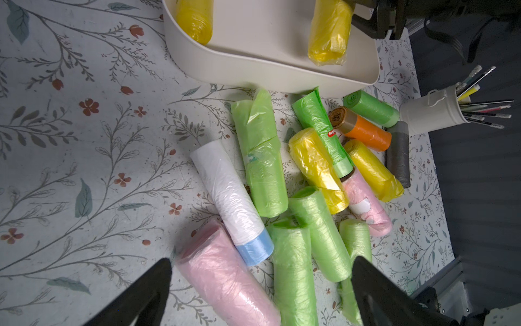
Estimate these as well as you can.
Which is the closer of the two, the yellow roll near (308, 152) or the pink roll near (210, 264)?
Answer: the pink roll
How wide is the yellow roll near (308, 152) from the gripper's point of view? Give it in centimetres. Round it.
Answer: about 5 centimetres
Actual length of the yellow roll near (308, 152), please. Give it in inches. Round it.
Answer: about 5 inches
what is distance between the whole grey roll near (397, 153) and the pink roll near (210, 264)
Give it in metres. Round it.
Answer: about 0.44 metres
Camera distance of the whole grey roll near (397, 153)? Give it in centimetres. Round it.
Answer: about 41 centimetres
